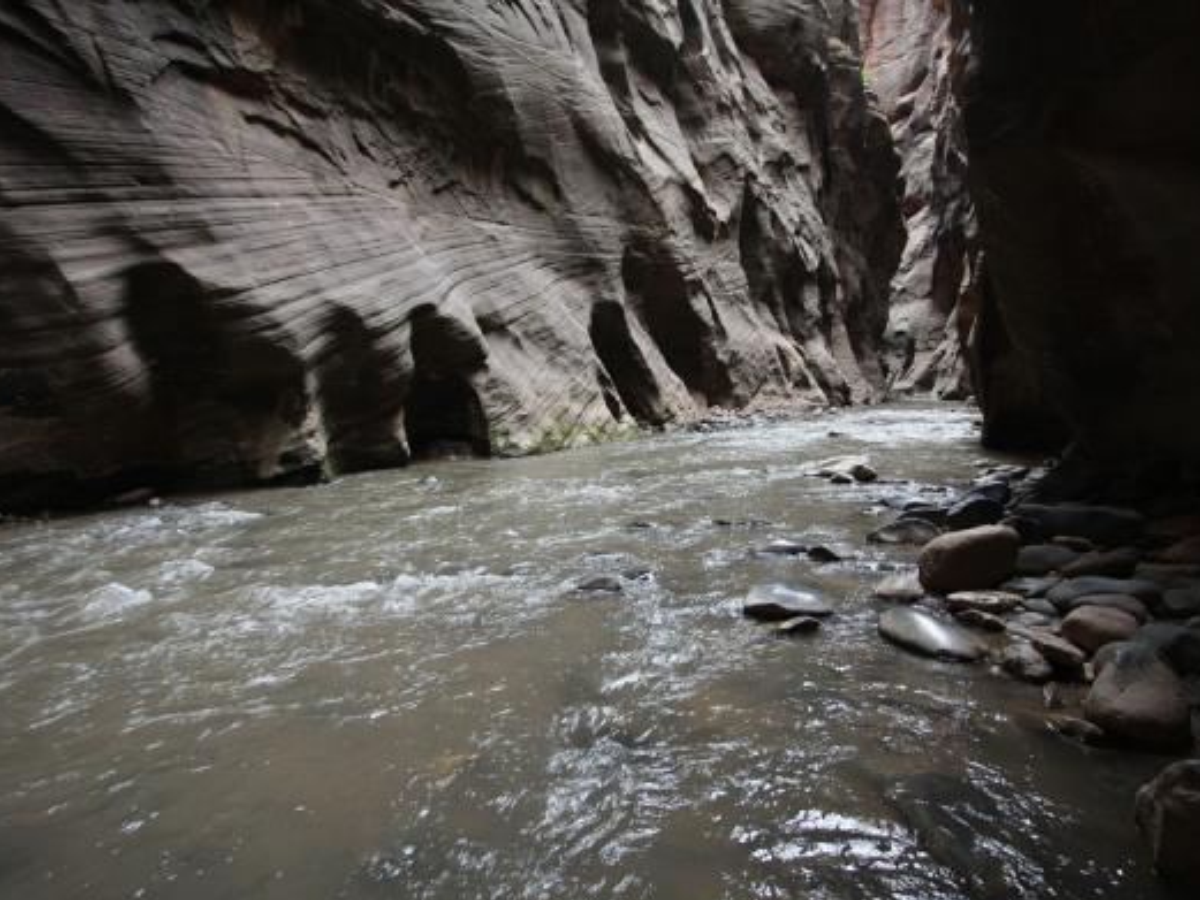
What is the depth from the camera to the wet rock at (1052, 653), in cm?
232.0
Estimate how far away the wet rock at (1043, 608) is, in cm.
281.4
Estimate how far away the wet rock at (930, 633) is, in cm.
256.1
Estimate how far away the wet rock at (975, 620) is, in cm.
274.0
